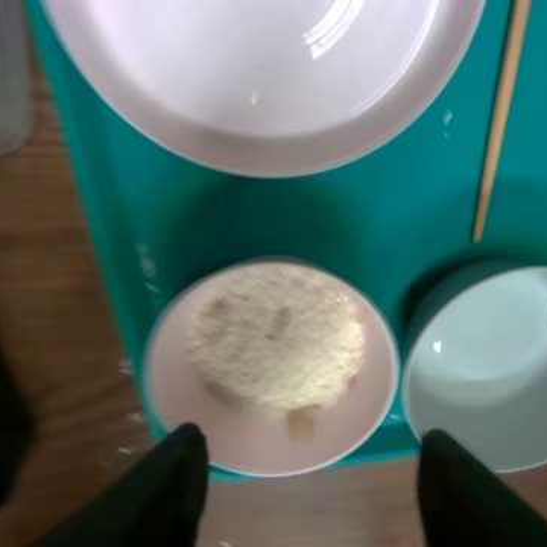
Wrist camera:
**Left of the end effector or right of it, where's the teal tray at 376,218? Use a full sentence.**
To center on the teal tray at 376,218, the arm must translate right.

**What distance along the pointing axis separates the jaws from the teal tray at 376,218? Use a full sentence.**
In the pointing direction, the distance still to close between the jaws and the teal tray at 376,218 is 7.0 in.

